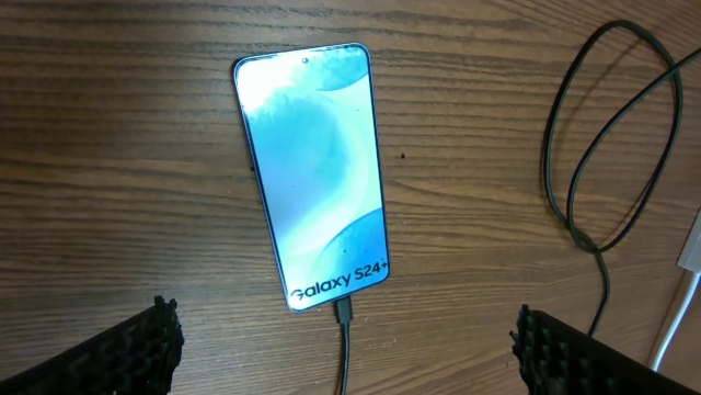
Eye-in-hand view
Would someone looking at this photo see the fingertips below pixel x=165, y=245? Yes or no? yes
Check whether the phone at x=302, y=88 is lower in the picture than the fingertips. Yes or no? no
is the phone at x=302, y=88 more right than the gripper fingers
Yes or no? no
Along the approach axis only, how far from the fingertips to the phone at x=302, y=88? 127 mm
